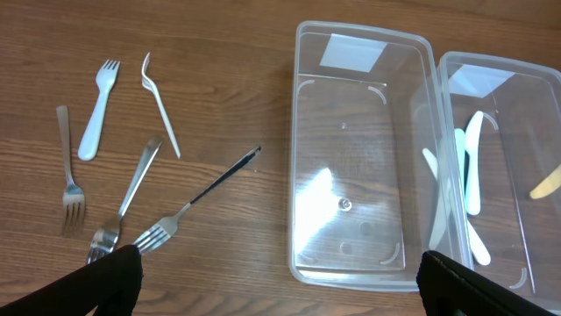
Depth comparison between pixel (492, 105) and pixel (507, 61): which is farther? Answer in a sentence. Measured from the camera, the farther of pixel (492, 105) and pixel (507, 61) is pixel (492, 105).
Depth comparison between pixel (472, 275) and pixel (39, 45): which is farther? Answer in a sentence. Measured from the camera, the farther of pixel (472, 275) and pixel (39, 45) is pixel (39, 45).
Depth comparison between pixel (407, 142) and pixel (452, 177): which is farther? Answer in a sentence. Measured from the camera, the farther of pixel (407, 142) and pixel (452, 177) is pixel (407, 142).
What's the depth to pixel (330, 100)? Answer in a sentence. The camera sees pixel (330, 100) at a depth of 17.6 inches.
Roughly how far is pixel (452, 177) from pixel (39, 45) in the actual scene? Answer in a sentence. The direct distance between pixel (452, 177) and pixel (39, 45) works out to 23.1 inches.
